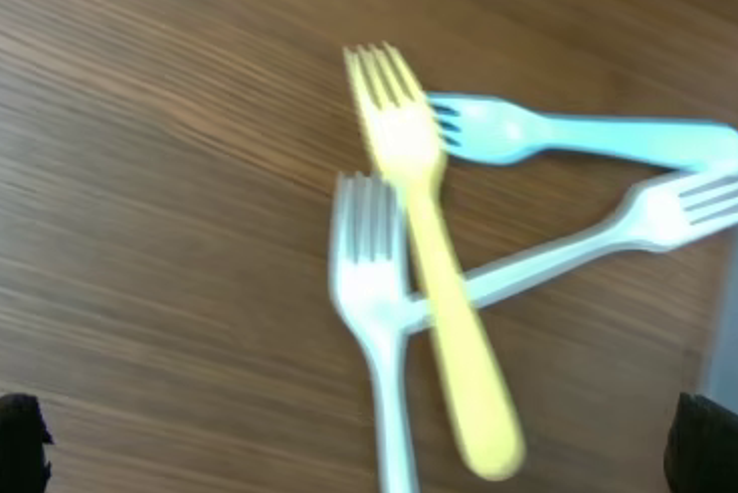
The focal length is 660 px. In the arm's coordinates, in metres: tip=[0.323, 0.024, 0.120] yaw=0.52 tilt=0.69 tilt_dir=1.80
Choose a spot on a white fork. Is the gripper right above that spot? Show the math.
White fork: pixel (369, 236)
Where the gripper would land: (264, 370)
Gap right in the image ≈ 0.035 m
Gap up in the image ≈ 0.048 m
Image right, in the arm's axes = (cos(yaw), sin(yaw)) = (cos(0.52), sin(0.52)) = (0.868, 0.497)
Image up, in the arm's axes = (-sin(yaw), cos(yaw)) = (-0.497, 0.868)
Move = gap right × image right + gap up × image up = 0.035 × (0.868, 0.497) + 0.048 × (-0.497, 0.868) = (0.007, 0.059) m
New position = tip + move = (0.323, 0.024) + (0.007, 0.059) = (0.330, 0.083) m
Distance to move = √(0.007² + 0.059²) = 0.059 m
Lined up (within 0.02 m)? 0.059 ≥ 0.02, so no
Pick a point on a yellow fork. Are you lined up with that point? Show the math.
Yellow fork: pixel (401, 127)
Where the gripper would land: (264, 370)
Gap right in the image ≈ 0.043 m
Gap up in the image ≈ 0.085 m
Image right, in the arm's axes = (cos(yaw), sin(yaw)) = (cos(0.52), sin(0.52)) = (0.868, 0.497)
Image up, in the arm's axes = (-sin(yaw), cos(yaw)) = (-0.497, 0.868)
Move = gap right × image right + gap up × image up = 0.043 × (0.868, 0.497) + 0.085 × (-0.497, 0.868) = (-0.005, 0.095) m
New position = tip + move = (0.323, 0.024) + (-0.005, 0.095) = (0.318, 0.119) m
Distance to move = √((-0.005)² + 0.095²) = 0.095 m
Lined up (within 0.02 m)? 0.095 ≥ 0.02, so no
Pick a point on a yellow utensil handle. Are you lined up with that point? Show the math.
Yellow utensil handle: pixel (481, 407)
Where the gripper would land: (264, 370)
Gap right in the image ≈ 0.075 m
Gap up in the image ≈ -0.012 m
Image right, in the arm's axes = (cos(yaw), sin(yaw)) = (cos(0.52), sin(0.52)) = (0.868, 0.497)
Image up, in the arm's axes = (-sin(yaw), cos(yaw)) = (-0.497, 0.868)
Move = gap right × image right + gap up × image up = 0.075 × (0.868, 0.497) + (-0.012) × (-0.497, 0.868) = (0.071, 0.027) m
New position = tip + move = (0.323, 0.024) + (0.071, 0.027) = (0.394, 0.051) m
Distance to move = √(0.071² + 0.027²) = 0.076 m
Lined up (within 0.02 m)? 0.076 ≥ 0.02, so no
